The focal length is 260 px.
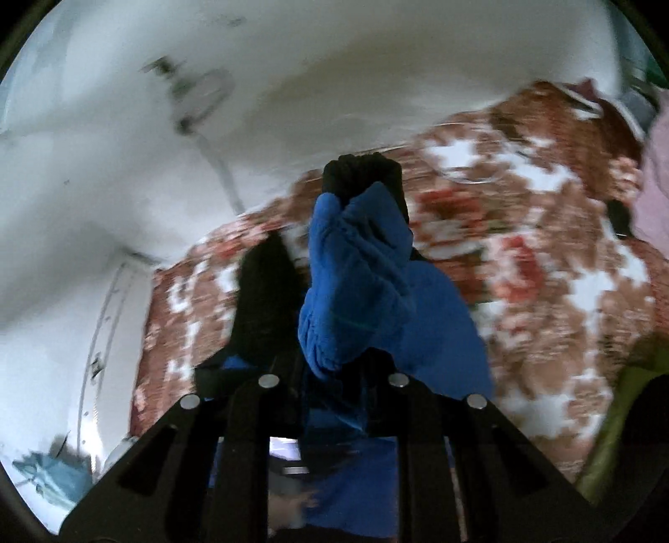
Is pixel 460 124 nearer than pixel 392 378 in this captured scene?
No

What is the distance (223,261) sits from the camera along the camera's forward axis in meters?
0.804

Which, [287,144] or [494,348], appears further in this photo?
[287,144]

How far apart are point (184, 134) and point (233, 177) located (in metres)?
0.213

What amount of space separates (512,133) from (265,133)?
61.6 centimetres

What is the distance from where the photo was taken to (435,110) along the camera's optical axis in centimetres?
50.4

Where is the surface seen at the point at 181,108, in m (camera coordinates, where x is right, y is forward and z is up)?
(-0.407, 0.489, 0.429)

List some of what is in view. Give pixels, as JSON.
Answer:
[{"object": "black cuff", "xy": [362, 180]}]

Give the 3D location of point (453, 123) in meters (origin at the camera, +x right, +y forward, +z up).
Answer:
(0.279, 0.482, 0.342)

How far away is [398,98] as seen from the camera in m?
0.495

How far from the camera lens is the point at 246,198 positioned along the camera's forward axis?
2.583 ft

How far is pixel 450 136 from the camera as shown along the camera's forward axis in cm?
48.7

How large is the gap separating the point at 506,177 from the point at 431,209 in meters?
0.188

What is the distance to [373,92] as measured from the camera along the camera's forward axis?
1.600 feet

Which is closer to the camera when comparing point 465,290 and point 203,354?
point 465,290

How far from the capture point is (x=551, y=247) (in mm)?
336

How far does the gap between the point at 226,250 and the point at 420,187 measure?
64.2cm

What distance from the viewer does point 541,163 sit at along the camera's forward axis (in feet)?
1.239
